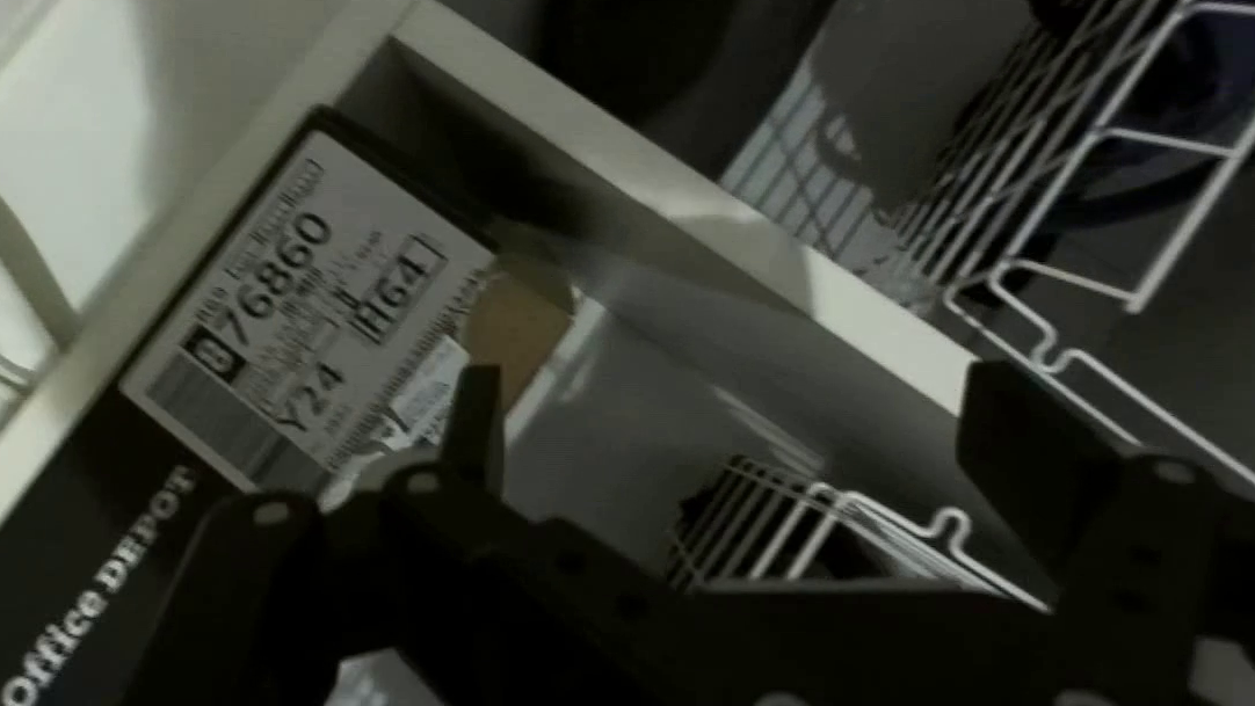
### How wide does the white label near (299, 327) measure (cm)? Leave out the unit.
9.6

